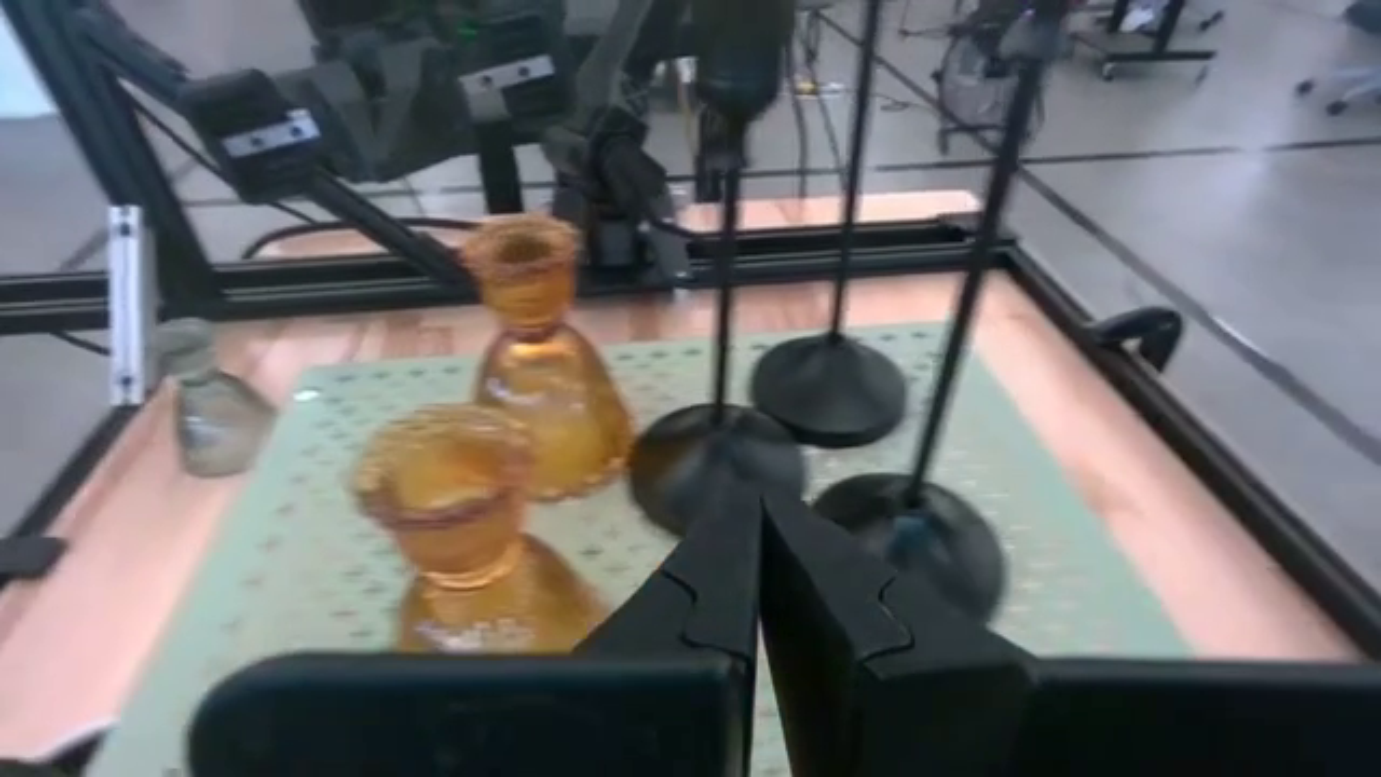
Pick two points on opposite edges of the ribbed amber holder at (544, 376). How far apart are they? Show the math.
Physical size ≈ 10.2 cm
Opposite edges: (498, 218), (577, 496)
Size in the image = √((577 - 498)² + (496 - 218)²) = 289 px
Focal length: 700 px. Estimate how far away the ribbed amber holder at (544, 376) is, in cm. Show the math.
Distance from the camera = focal length · physical size / size in the image = 700 · 10.2 / 289 = 24.7 cm
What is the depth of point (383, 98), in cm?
32.2
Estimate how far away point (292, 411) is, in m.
0.300
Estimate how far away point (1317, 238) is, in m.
2.643
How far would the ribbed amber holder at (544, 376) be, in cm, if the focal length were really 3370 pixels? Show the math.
Distance from the camera = focal length · physical size / size in the image = 3370 · 10.2 / 289 = 118.9 cm
